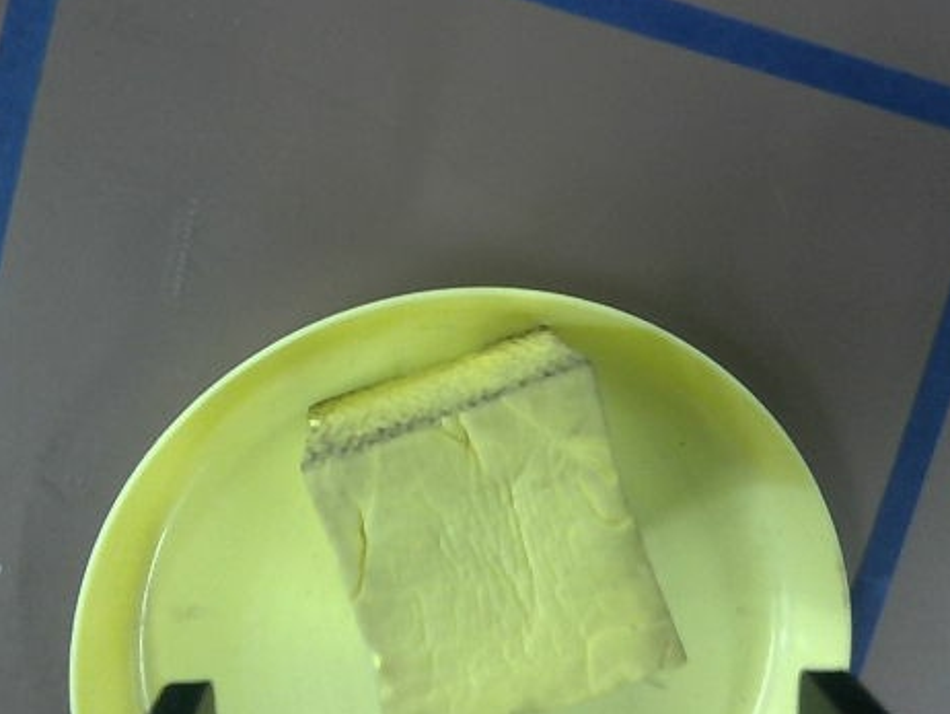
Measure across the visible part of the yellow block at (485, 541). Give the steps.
Real size ≈ 5.4 cm
Opposite edges: (346, 588), (624, 496)
Apparent size = √((624 − 346)² + (588 − 496)²) = 293 px
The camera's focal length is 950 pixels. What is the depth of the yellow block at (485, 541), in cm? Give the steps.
Distance = focal length × real size / apparent size = 950 × 5.4 / 293 = 17.5 cm
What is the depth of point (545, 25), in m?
0.224
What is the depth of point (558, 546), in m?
0.179
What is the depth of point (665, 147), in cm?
23.2
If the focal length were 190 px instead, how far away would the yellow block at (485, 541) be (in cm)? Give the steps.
Distance = focal length × real size / apparent size = 190 × 5.4 / 293 = 3.5 cm
